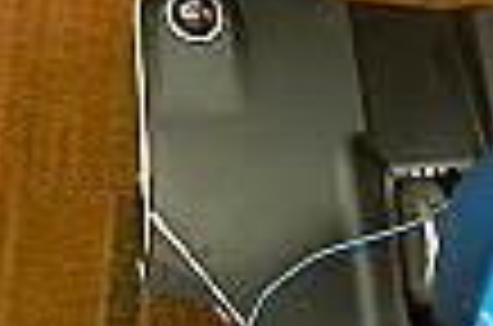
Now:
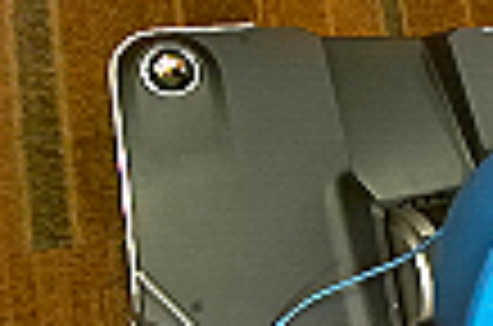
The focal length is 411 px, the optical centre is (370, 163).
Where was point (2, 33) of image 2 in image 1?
out of view
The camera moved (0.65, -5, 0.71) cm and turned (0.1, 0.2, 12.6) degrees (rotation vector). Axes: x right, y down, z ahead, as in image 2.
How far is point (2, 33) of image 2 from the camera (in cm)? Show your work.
Match in image 1: out of view, so can't triangulate
Depth: about 60.7 cm
